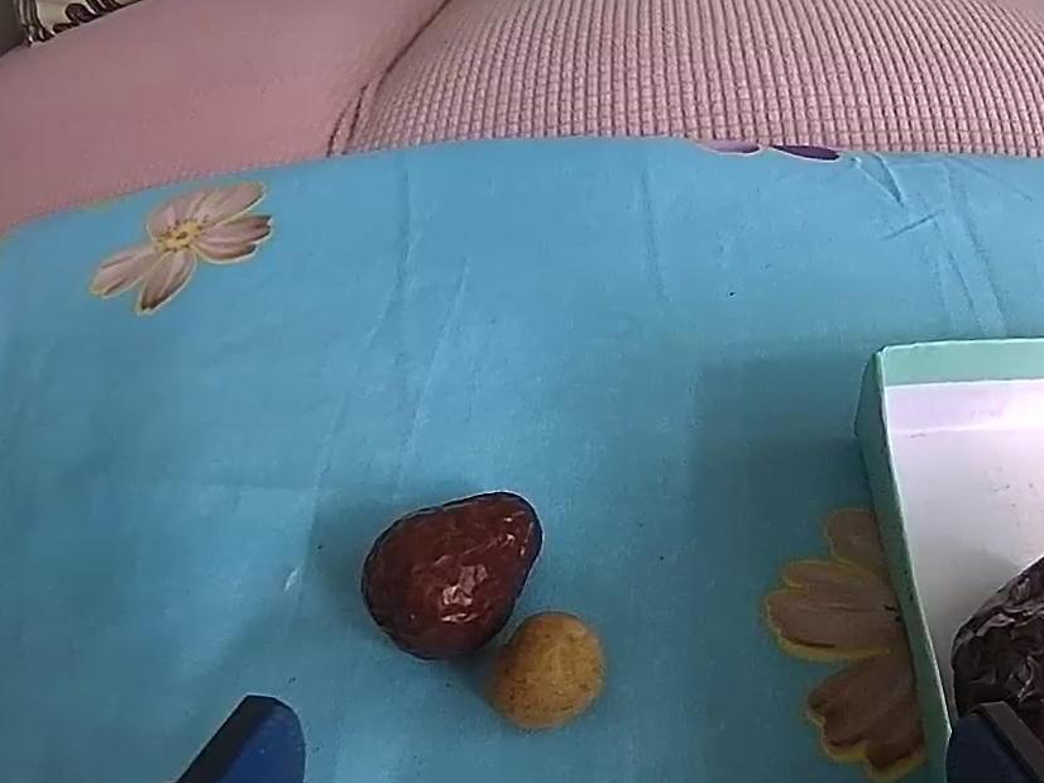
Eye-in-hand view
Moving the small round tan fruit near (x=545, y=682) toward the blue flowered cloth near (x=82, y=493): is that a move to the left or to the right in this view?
left
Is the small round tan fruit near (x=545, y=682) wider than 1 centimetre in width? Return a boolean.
true
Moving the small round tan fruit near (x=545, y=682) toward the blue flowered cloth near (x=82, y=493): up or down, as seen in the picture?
up
